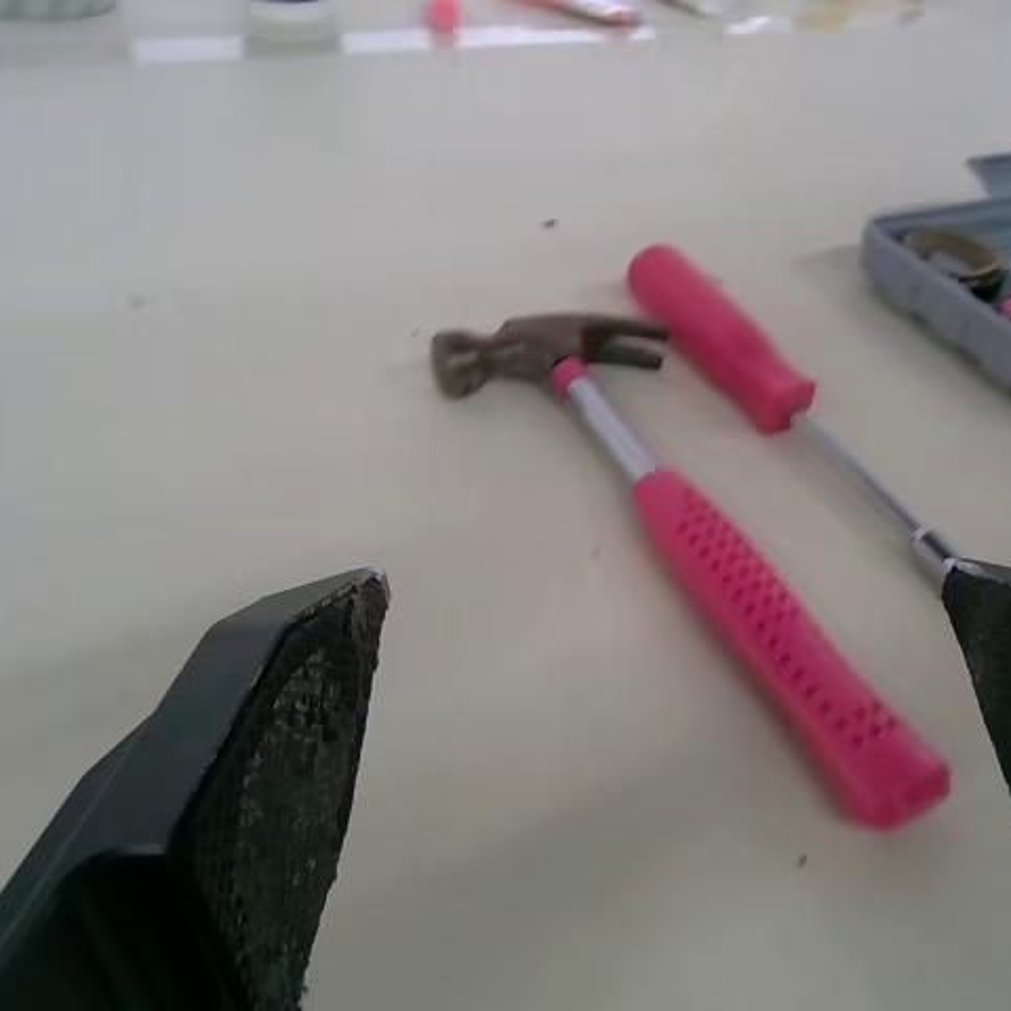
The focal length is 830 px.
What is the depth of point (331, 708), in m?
0.08
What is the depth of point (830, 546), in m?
0.21
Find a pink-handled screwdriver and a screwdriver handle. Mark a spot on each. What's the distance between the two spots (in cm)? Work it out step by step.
Pink-handled screwdriver: at (885, 774), depth ≈ 15.8 cm
Screwdriver handle: at (721, 338), depth ≈ 25.7 cm
Gap in the image plane ≈ 10.5 cm
Depth gap = 25.7 − 15.8 = 9.9 cm
Distance = √(gap in the image plane² + depth gap²) = √(10.5² + 9.9²) = 14.4 cm
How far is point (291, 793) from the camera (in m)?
0.07
